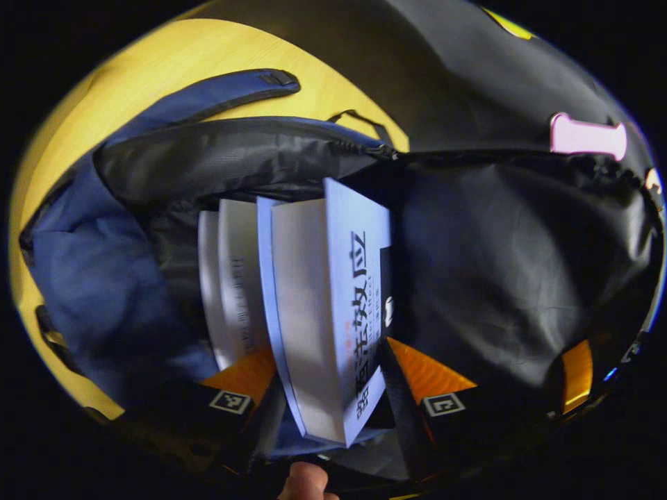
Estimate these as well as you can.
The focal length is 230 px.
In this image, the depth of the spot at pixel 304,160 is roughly 0.122 m.
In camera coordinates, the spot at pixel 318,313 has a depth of 0.075 m.
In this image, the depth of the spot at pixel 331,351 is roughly 0.074 m.
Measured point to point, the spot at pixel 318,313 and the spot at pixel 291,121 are 0.115 m apart.
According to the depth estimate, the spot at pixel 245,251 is 0.113 m from the camera.
